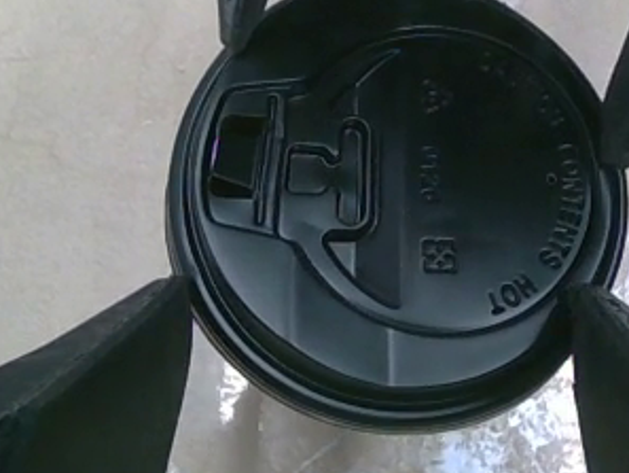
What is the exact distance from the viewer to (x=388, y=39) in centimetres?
15.7

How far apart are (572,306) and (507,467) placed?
122mm

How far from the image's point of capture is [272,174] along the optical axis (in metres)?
0.149

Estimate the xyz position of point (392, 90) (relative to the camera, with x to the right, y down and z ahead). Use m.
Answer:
(0.015, -0.028, 0.155)

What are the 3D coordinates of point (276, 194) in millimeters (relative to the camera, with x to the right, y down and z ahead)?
(-6, -8, 148)

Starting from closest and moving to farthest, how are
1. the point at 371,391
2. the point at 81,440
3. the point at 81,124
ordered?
the point at 81,440 → the point at 371,391 → the point at 81,124

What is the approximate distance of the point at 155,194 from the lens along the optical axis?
0.271 metres

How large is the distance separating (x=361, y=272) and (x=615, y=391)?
0.049 m

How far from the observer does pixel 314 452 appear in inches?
9.93

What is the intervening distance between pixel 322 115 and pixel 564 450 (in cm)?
15.3

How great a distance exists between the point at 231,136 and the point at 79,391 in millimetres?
59

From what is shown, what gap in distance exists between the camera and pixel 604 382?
0.121m

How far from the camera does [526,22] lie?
0.159 meters

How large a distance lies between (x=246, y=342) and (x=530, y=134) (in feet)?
0.211

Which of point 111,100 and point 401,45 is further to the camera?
point 111,100

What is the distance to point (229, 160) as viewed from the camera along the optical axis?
0.149 metres

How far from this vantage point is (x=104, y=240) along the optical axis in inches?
10.53

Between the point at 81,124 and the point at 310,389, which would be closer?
the point at 310,389

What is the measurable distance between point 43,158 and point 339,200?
155 millimetres

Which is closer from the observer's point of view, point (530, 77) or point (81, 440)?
point (81, 440)

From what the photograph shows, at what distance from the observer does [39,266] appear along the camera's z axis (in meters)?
0.266

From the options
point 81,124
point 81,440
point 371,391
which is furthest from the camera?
point 81,124

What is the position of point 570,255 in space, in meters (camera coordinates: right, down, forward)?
(0.047, 0.004, 0.147)
